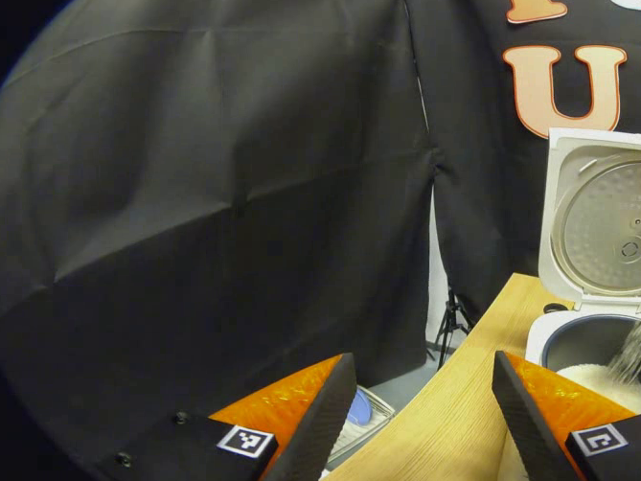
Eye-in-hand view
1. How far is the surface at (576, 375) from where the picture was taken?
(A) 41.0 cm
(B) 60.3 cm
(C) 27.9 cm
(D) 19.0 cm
C
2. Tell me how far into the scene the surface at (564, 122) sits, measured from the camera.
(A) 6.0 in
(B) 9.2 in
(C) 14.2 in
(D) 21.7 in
D
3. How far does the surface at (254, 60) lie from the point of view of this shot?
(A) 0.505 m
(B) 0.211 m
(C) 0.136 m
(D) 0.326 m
A
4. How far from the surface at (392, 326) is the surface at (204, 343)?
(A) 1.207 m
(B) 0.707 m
B
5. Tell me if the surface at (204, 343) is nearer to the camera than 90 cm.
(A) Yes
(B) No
A
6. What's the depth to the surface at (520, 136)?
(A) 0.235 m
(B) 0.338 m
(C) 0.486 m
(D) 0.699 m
D
